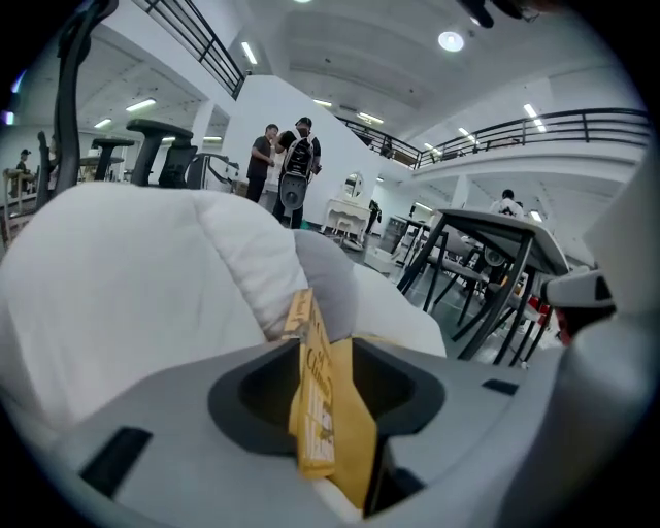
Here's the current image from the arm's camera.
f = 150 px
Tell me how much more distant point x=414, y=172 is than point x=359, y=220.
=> Roughly 1.02 metres.
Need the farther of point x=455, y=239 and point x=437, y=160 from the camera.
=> Looks like point x=437, y=160.
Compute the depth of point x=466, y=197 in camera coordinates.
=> The camera is 2.66 metres from point x=466, y=197.
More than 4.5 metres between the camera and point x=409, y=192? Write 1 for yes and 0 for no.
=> 1
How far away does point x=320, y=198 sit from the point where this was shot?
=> I'd estimate 3.46 metres.
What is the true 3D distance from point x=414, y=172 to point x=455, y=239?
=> Roughly 4.74 metres.
